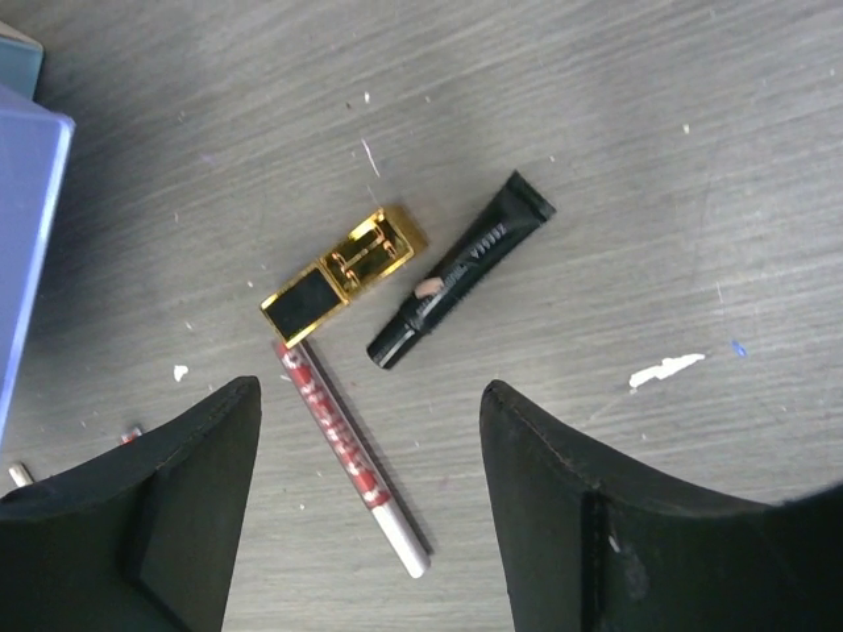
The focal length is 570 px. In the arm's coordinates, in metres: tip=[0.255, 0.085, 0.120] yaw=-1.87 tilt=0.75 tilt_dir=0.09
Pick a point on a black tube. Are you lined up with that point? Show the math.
Black tube: pixel (518, 211)
Where the gripper would land if it went straight down: (452, 318)
Gap right in the image ≈ 0.028 m
Gap up in the image ≈ 0.046 m
Image right, in the arm's axes = (cos(yaw), sin(yaw)) = (cos(-1.87), sin(-1.87)) = (-0.295, -0.956)
Image up, in the arm's axes = (-sin(yaw), cos(yaw)) = (0.956, -0.295)
Move = gap right · image right + gap up · image up = 0.028 · (-0.295, -0.956) + 0.046 · (0.956, -0.295) = (0.036, -0.040) m
Goal = tip + move = (0.255, 0.085) + (0.036, -0.040) = (0.291, 0.045) m
Length of the move = √(0.036² + (-0.040)²) = 0.054 m
Lined up (within 0.02 m)? 0.054 ≥ 0.02, so no
